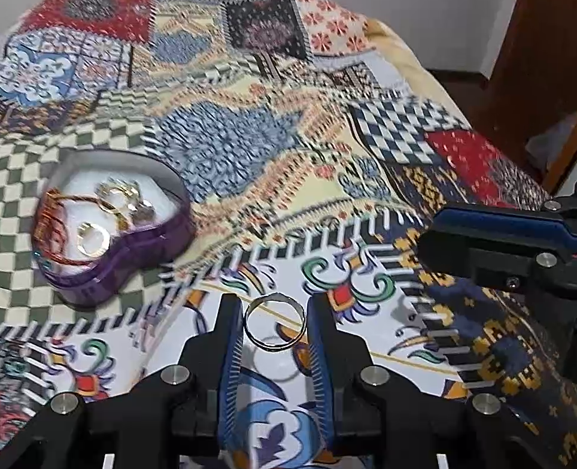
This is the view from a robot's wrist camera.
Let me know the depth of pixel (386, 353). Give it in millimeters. In camera coordinates, pixel (386, 353) has a depth of 154 millimeters.
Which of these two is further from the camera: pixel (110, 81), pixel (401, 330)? In this photo, of pixel (110, 81) and pixel (401, 330), the more distant one is pixel (110, 81).
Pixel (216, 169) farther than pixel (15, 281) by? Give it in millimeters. Pixel (216, 169) sits deeper in the scene than pixel (15, 281), by 79 millimeters.
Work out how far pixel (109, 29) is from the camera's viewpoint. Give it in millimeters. The range from the camera to pixel (109, 29) is 492 millimeters.
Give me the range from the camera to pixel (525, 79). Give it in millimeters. The distance from the camera to pixel (525, 79) is 1535 millimeters.
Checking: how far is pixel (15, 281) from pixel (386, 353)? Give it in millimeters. The 3D distance between pixel (15, 281) and pixel (386, 353) comes to 217 millimeters.
